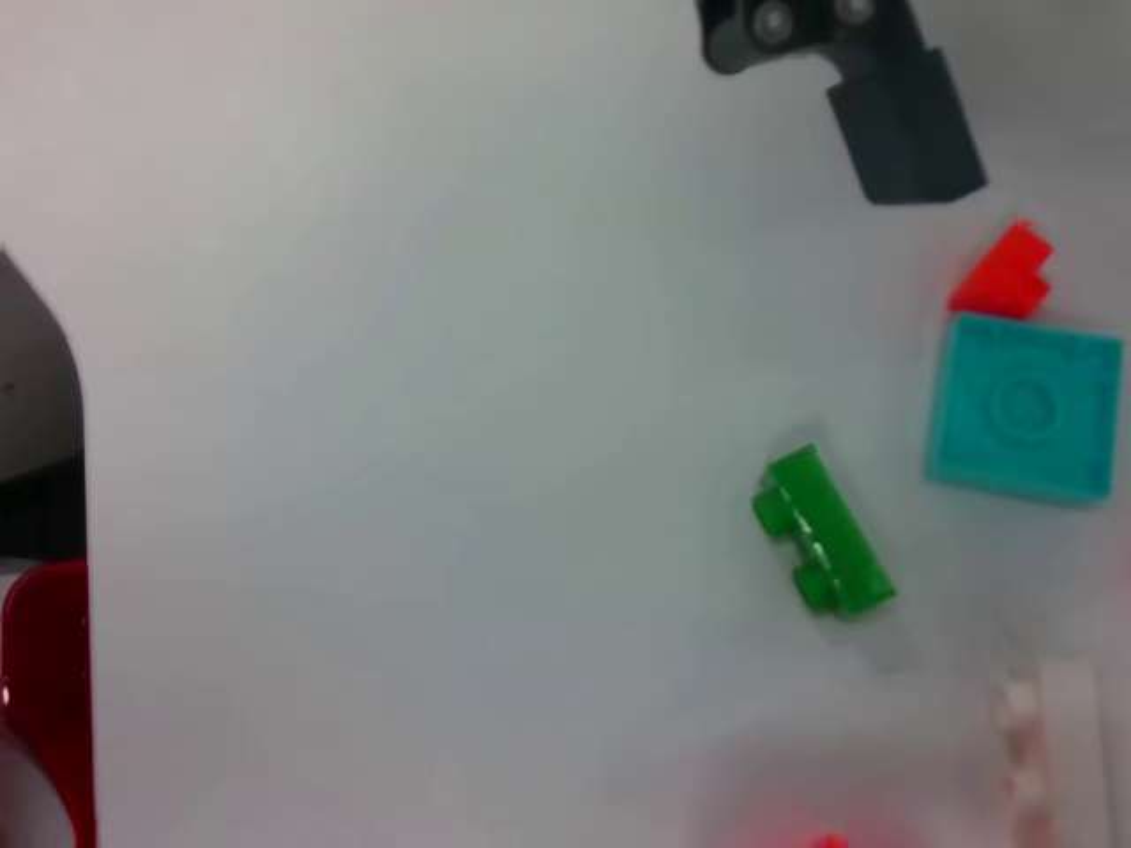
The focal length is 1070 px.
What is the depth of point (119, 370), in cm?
22.5
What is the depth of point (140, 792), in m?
0.203
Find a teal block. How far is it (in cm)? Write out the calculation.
Pixel: (1027, 398)
Opposite edges: (1014, 493), (1043, 328)
Apparent size = sqrt((1043 - 1014)^2 + (493 - 328)^2) = 168 px
True size: about 3.2 cm
Depth = focal length * true size / apparent size = 1070 * 3.2 / 168 = 20.4 cm
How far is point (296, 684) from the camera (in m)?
0.207
